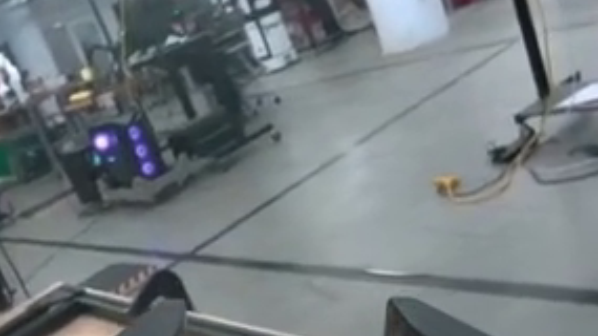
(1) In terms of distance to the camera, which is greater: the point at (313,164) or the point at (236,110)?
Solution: point at (236,110)
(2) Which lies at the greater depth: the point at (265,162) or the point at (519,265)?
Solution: point at (265,162)
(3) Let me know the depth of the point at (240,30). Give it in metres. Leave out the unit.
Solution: 5.77
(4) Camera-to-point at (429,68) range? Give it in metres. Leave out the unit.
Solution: 5.62
